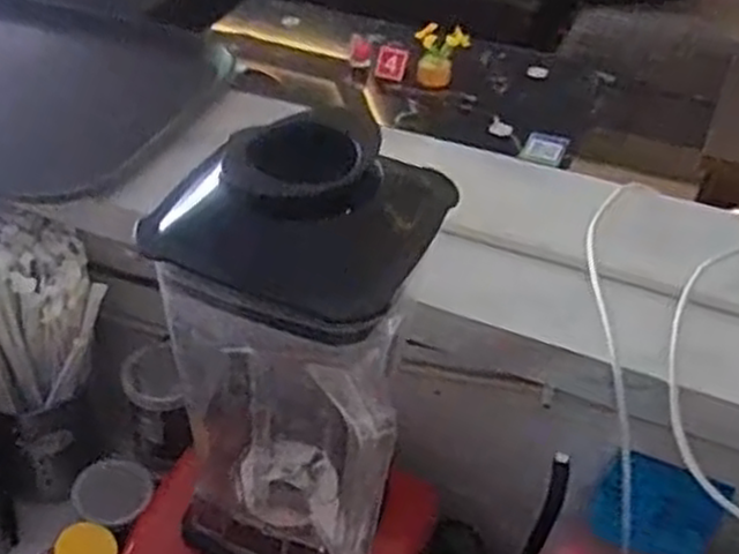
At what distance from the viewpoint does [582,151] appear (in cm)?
233.1

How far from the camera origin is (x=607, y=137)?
231.7 cm

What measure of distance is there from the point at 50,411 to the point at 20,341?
100mm

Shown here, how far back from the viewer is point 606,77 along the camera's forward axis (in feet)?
7.475

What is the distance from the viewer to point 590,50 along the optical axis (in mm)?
2573

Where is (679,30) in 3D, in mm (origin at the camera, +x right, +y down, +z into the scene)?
(825, -663, 2581)

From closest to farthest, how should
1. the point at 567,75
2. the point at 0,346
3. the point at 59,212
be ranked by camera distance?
the point at 0,346 < the point at 59,212 < the point at 567,75

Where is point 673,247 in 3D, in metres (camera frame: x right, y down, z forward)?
(0.213, -0.018, 0.659)

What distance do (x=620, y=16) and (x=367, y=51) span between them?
78.7 centimetres

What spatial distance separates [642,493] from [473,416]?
0.418ft

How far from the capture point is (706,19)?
2.543 m

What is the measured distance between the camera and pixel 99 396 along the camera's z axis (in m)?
0.738

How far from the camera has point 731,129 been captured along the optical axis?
2.003 metres

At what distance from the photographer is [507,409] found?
26.20 inches

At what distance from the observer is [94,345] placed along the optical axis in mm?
731

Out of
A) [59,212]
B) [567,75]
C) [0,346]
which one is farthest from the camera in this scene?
[567,75]

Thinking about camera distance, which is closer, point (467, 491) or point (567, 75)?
point (467, 491)

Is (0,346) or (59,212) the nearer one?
(0,346)

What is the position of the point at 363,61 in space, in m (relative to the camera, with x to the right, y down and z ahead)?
(-0.028, -0.529, 2.196)

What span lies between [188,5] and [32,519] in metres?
2.144

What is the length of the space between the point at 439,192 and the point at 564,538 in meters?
0.332

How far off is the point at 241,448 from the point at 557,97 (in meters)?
1.925
